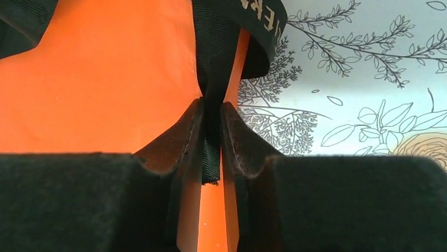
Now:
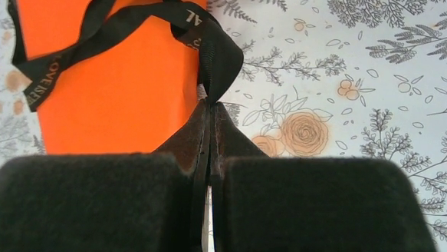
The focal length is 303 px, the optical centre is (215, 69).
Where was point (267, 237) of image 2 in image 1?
on the gripper
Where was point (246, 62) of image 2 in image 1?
[336, 42]
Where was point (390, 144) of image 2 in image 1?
out of view
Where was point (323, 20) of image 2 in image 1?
out of view
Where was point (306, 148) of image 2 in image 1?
hidden
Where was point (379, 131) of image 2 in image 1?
out of view
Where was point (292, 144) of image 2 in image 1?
hidden
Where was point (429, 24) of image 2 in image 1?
out of view
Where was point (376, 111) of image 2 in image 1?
out of view
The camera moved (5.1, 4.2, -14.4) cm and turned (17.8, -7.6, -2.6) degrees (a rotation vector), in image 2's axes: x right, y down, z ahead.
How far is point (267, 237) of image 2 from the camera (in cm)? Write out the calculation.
In image 1: it moves with the camera, so can't triangulate
Depth ~ 2.9 cm
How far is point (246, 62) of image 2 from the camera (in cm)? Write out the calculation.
In image 1: (336, 42)
Lens distortion: small
With the camera's turn undone = (336, 42) rotated by (-17.8, 7.6, 2.6) degrees = (389, 146)
Shift in x = 389 - 246 = 143 px
Pixels from centre = 389 - 215 = 174 px
Depth = (focal length * move right - pixels from centre * move ahead) / shift = (303 * 5.1 - 174 * (-14.4)) / 143 = (1545.3 - (-2505.6)) / 143 = 4050.9 / 143 = 28.3 cm
